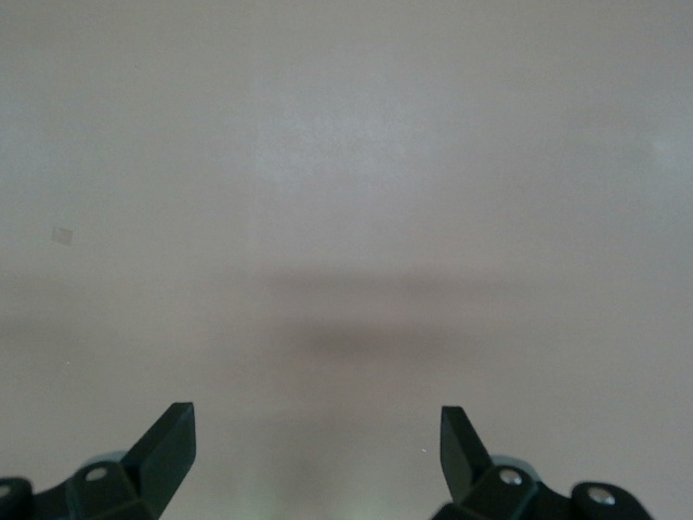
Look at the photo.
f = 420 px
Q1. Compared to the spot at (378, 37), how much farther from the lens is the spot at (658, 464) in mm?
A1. ~89 millimeters

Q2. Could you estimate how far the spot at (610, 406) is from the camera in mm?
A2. ~635 millimeters

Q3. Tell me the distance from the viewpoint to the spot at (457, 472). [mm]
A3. ~131 millimeters

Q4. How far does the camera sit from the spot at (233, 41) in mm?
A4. ~563 millimeters

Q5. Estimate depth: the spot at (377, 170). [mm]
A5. ~586 millimeters

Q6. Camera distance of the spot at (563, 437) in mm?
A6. ~644 millimeters

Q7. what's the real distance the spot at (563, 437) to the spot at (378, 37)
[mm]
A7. ~649 millimeters

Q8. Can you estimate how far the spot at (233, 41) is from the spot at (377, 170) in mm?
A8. ~261 millimeters

